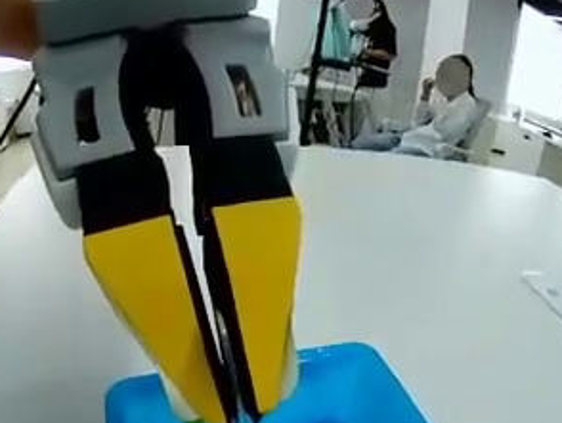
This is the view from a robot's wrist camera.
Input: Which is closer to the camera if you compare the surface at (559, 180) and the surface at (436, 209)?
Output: The surface at (436, 209).
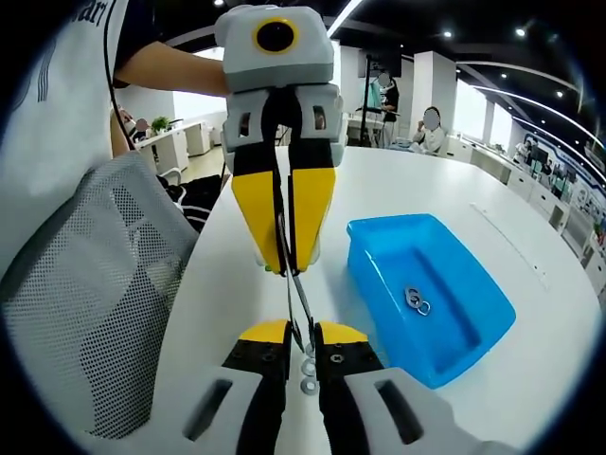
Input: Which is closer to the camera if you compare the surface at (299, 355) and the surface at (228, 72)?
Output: The surface at (228, 72).
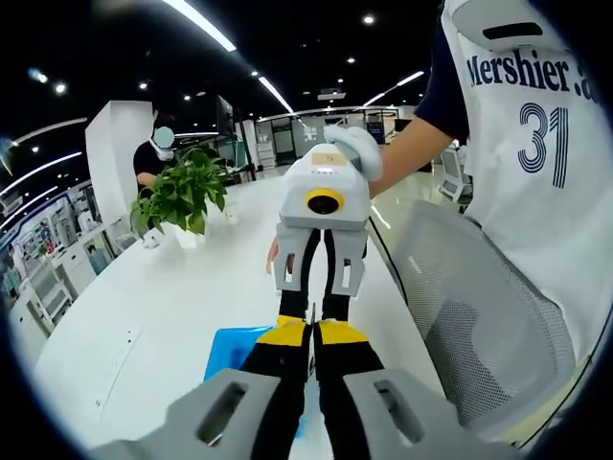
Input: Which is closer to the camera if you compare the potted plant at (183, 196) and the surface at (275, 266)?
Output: The surface at (275, 266).
